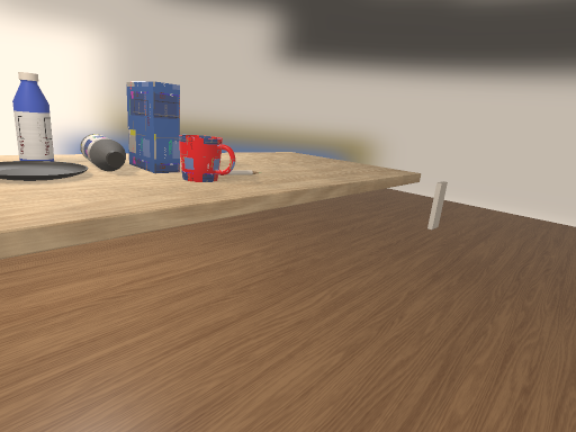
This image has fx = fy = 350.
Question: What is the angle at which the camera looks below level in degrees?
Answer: 15

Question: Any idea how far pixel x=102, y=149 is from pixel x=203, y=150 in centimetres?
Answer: 19.4

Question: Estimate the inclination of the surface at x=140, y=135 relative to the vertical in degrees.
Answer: 0

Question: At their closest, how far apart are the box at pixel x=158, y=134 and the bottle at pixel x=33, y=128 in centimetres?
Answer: 14.5

